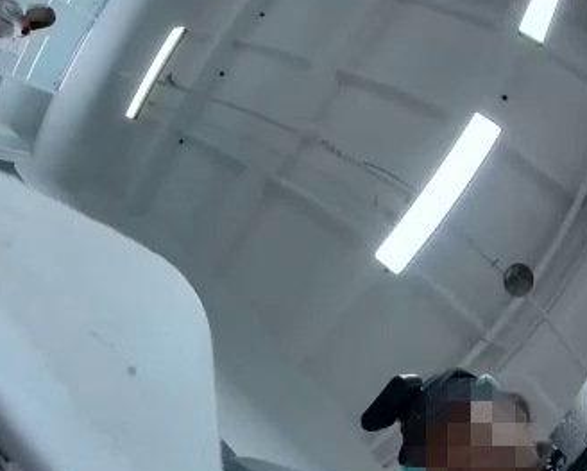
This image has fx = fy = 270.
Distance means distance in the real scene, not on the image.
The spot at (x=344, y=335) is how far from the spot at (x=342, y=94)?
2.42 meters
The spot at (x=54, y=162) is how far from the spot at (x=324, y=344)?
4.38 meters
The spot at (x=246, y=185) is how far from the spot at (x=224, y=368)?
2.01 meters
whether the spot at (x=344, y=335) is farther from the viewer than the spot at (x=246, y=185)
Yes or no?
No
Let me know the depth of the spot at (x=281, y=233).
2.83 meters
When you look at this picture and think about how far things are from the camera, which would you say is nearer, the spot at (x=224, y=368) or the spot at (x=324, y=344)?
The spot at (x=224, y=368)
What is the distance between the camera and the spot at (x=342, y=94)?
2.93 meters
